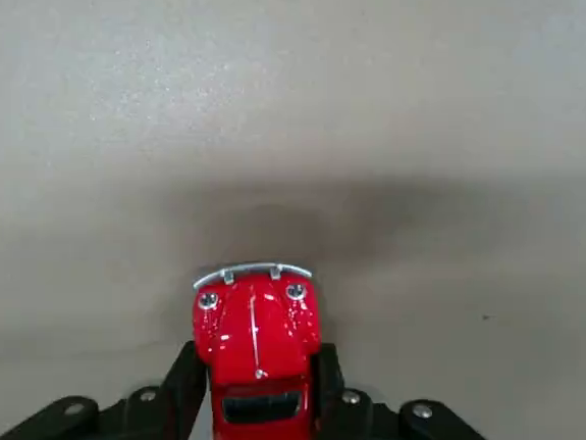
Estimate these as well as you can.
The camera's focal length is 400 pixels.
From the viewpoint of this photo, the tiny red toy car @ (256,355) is 12.9 cm away.
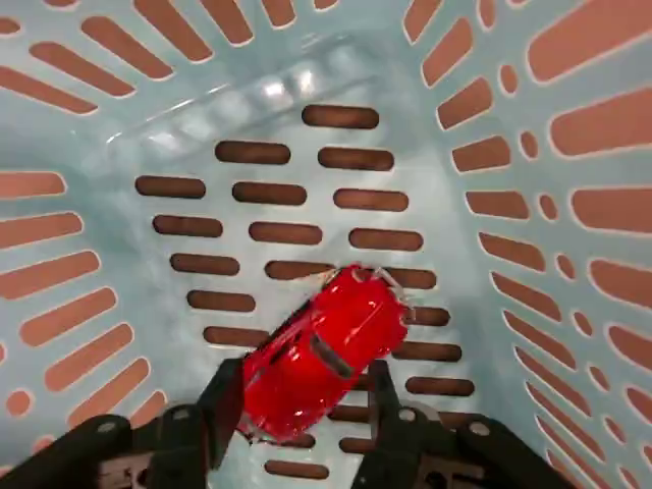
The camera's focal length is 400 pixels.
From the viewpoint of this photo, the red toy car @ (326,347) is 17.2 cm away.
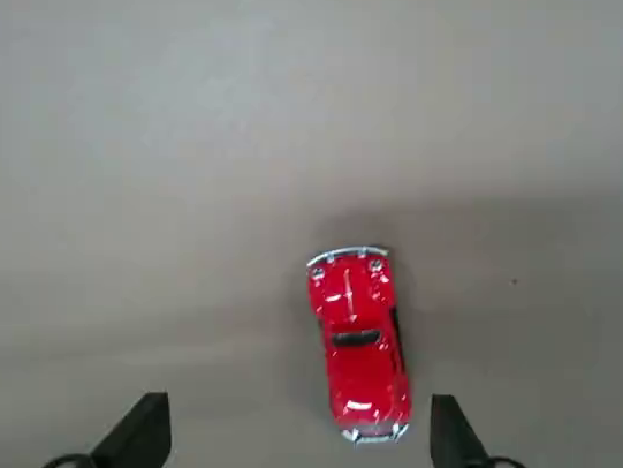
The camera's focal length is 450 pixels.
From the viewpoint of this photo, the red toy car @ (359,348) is 23.0 cm away.
